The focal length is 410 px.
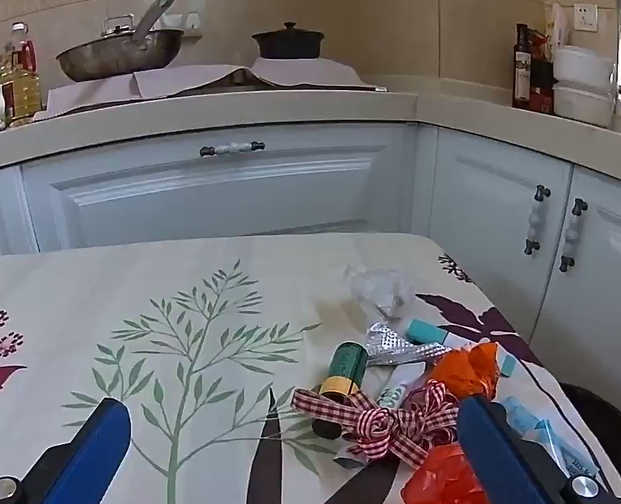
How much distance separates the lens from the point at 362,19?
1.14m

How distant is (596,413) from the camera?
1.469ft

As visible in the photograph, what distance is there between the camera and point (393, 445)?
18.4 centimetres

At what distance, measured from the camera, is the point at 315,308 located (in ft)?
1.16

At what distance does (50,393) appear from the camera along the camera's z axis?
0.23 meters

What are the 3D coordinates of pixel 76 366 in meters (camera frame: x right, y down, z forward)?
(-0.180, 0.086, 0.265)

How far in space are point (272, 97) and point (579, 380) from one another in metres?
0.72

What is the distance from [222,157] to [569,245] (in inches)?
23.88

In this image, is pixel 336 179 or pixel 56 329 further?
pixel 336 179

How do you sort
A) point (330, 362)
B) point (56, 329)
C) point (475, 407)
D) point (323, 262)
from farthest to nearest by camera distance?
point (323, 262), point (56, 329), point (330, 362), point (475, 407)

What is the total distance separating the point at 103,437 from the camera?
0.271 ft

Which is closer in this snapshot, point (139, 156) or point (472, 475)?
point (472, 475)

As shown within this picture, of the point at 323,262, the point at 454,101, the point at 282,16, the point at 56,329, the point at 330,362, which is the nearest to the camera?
the point at 330,362

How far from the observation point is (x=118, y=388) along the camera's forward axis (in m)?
0.25

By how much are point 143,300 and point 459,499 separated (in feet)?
1.05

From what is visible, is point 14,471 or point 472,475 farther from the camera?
point 14,471

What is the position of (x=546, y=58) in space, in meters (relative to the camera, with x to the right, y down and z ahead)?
(0.638, -0.537, 0.870)

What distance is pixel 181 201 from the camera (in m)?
0.71

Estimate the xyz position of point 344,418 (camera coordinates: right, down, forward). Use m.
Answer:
(0.019, 0.087, 0.198)

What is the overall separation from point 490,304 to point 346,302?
140 millimetres

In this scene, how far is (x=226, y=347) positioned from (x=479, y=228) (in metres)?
0.60

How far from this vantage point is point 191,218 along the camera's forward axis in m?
0.73

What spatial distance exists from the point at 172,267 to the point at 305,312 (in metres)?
0.17
